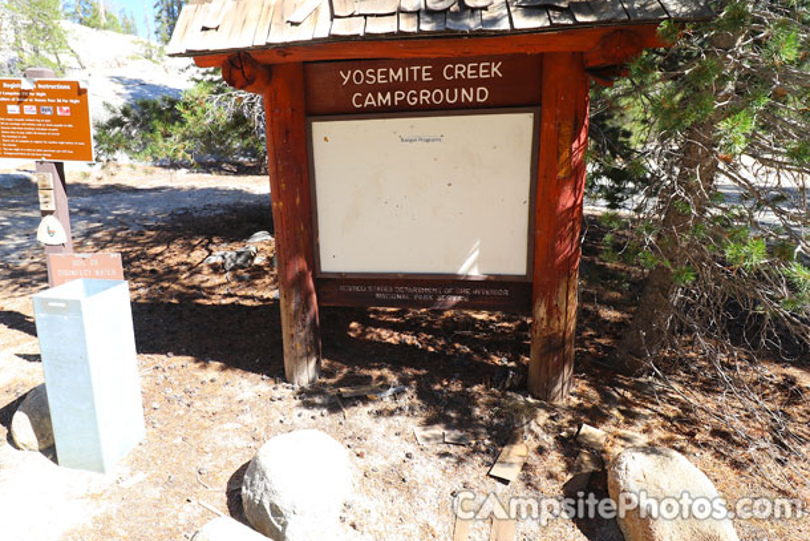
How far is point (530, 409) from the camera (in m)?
3.764
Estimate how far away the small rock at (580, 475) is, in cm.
320.7
